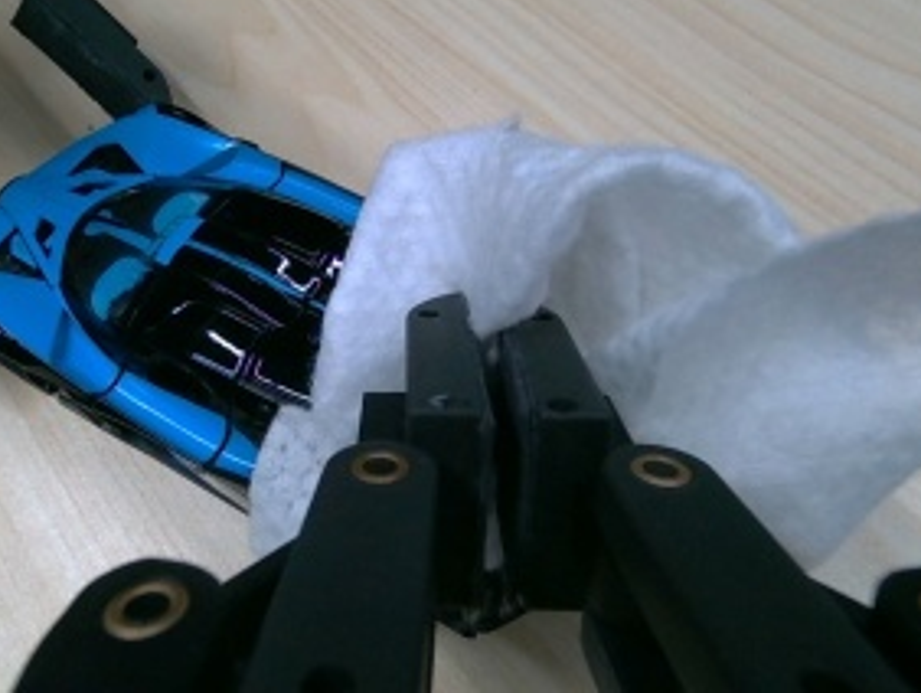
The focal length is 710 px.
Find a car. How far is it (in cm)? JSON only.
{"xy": [155, 253], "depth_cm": 14.3}
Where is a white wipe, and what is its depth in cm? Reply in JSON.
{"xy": [827, 335], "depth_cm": 9.6}
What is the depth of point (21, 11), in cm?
16.0
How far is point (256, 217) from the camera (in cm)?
14.6
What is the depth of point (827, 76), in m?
0.185
